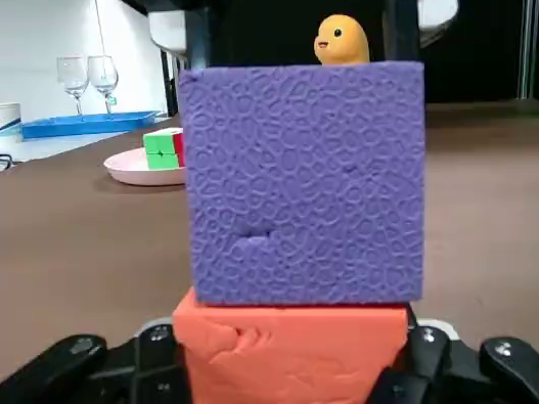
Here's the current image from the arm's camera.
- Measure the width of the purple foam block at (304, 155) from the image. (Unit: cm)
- 5.7 cm
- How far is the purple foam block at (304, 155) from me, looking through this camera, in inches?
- 3.7 in
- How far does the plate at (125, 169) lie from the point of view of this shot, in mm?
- 459 mm
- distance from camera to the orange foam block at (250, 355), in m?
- 0.103 m
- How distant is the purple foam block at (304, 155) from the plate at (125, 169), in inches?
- 17.0 in
